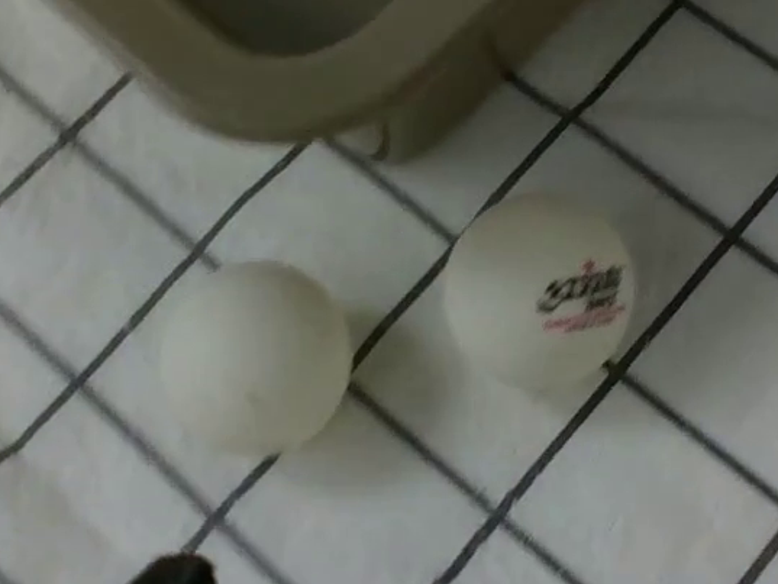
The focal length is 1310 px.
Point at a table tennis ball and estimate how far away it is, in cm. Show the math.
Position in the image: (538, 274)
Opposite edges: (451, 258), (626, 328)
Apparent size = √((626 − 451)² + (328 − 258)²) = 188 px
True size ≈ 3.8 cm
Distance from the camera = focal length × true size ÷ apparent size = 1310 × 3.8 ÷ 188 = 26.5 cm
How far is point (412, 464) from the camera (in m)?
0.284
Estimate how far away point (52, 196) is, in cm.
32.1
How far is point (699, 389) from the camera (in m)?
0.281
